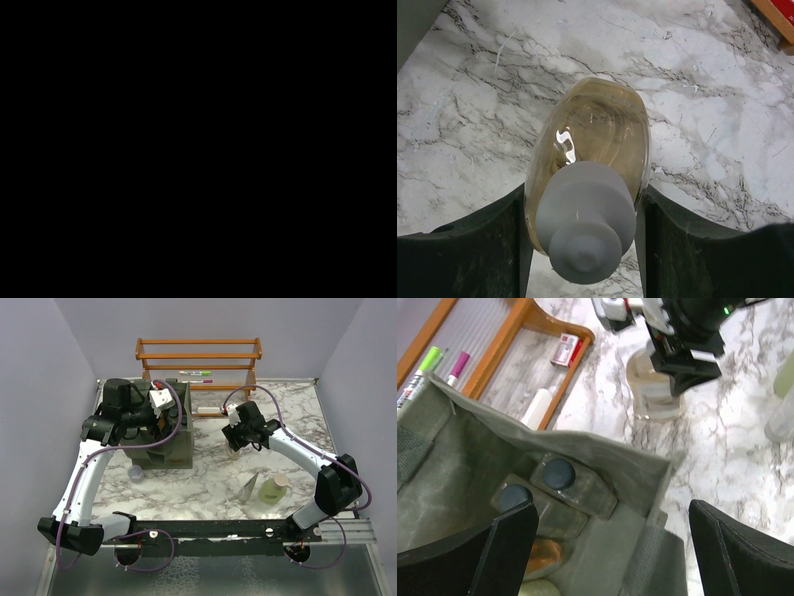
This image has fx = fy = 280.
* **the orange bottle @ column 542, row 557 left-right offset from the jaws:** 4.1 in left.
* **the orange bottle @ column 542, row 557 forward distance from tips along the approach axis:** 2.7 in.
